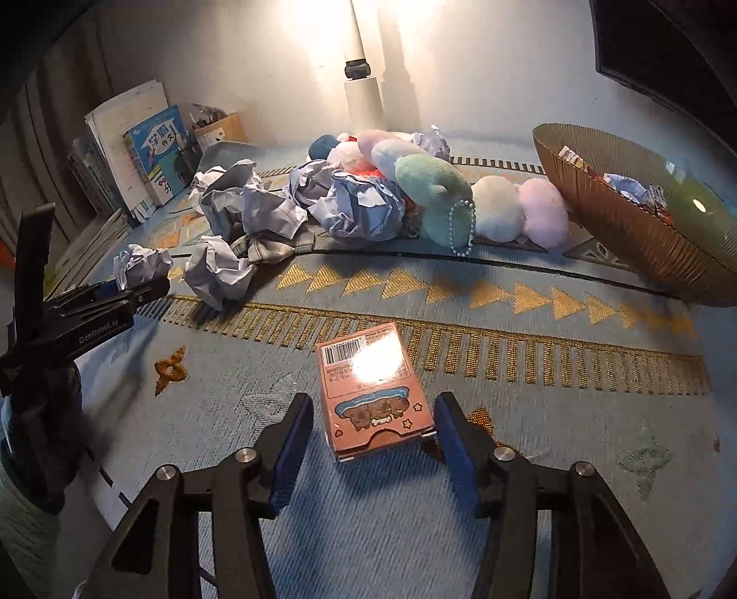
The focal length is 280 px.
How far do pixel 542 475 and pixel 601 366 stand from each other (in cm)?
9.5

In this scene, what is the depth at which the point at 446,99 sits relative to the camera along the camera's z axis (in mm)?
316

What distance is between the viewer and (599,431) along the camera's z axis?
98 mm

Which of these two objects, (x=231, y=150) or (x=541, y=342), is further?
(x=231, y=150)

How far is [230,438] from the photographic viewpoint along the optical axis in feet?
0.423

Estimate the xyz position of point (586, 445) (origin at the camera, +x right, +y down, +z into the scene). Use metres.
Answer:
(0.100, 0.056, 0.096)

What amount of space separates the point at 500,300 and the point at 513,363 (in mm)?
43

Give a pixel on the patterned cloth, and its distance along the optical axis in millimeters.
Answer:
[568,430], 103 millimeters

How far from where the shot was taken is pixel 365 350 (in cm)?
12.6

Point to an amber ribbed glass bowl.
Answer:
(613, 231)

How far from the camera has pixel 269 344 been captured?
0.539ft

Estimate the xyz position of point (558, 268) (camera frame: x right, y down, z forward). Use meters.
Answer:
(0.130, -0.040, 0.165)

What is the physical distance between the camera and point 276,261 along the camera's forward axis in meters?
0.200

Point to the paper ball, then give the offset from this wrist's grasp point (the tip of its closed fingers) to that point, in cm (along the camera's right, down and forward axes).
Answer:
(141, 267), offset (-19.6, -8.6, 4.9)

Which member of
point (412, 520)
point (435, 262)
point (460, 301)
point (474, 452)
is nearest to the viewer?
point (474, 452)

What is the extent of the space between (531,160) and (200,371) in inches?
16.75

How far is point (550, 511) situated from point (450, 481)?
48 mm

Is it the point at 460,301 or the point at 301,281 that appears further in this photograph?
the point at 301,281

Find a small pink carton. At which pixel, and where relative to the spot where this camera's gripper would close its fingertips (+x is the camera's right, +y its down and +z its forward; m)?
(373,383), offset (0.000, -0.013, -0.014)

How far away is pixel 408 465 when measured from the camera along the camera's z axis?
111 millimetres

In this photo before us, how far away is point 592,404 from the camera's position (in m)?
0.107
